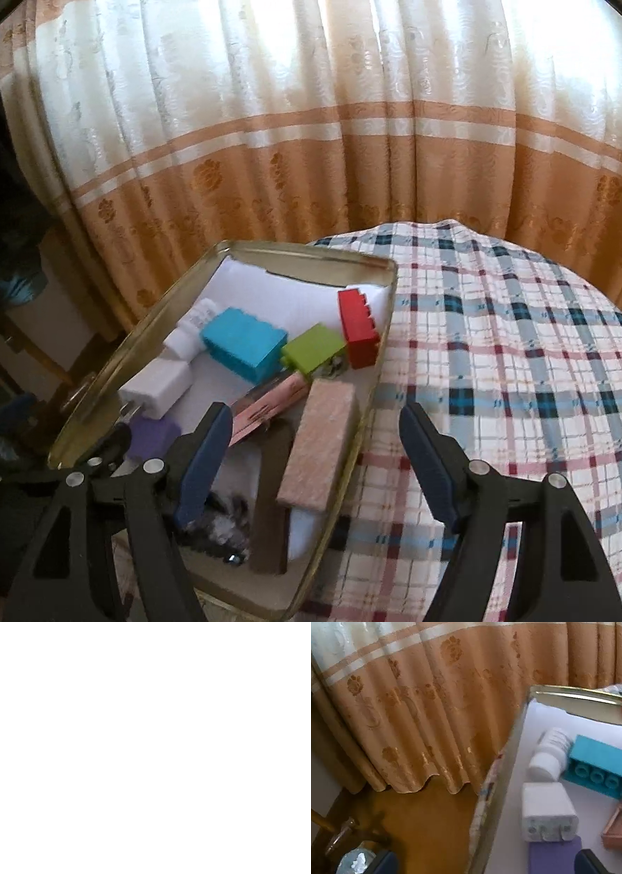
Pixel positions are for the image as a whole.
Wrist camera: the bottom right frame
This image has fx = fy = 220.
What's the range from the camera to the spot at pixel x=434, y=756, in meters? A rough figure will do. ~0.83 m
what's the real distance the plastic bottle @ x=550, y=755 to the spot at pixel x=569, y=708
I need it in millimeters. ~126 mm
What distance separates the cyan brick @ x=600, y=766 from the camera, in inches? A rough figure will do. ~6 in
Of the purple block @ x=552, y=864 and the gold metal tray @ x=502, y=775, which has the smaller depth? The purple block
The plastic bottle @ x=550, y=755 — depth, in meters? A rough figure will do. ~0.18 m
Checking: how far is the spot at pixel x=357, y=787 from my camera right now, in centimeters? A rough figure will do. ~114 cm
